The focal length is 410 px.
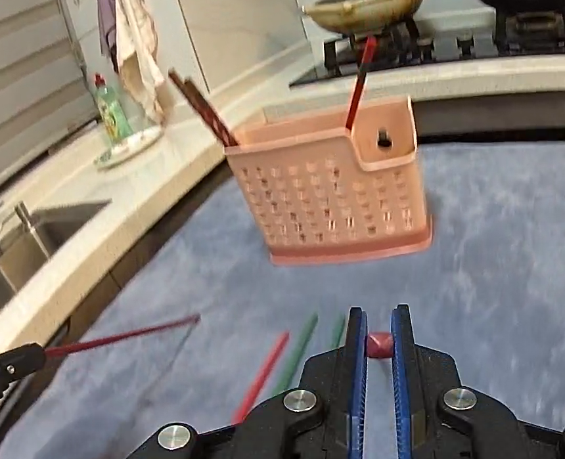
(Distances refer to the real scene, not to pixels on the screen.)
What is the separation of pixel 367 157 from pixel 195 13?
72.8 cm

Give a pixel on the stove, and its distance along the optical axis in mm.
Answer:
(458, 46), 756 mm

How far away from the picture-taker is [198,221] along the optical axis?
2.070ft

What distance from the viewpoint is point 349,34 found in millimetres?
943

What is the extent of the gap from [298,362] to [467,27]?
3.733ft

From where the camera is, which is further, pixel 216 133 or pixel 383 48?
pixel 383 48

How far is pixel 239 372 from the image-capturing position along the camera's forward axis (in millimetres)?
351

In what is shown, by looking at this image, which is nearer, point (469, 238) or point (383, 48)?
point (469, 238)

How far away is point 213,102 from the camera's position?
3.136 feet

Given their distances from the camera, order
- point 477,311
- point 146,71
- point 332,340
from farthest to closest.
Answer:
point 146,71 → point 332,340 → point 477,311

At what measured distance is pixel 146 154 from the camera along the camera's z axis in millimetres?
893

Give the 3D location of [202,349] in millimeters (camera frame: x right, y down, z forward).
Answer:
(-84, 118, 393)

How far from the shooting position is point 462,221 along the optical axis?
411 mm

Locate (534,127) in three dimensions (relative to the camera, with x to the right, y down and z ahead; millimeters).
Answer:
(471, -199, 650)

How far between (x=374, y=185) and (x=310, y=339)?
15.2 cm

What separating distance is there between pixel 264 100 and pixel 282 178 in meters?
0.60

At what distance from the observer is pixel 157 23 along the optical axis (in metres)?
0.90

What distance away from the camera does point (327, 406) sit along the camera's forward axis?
0.251 feet
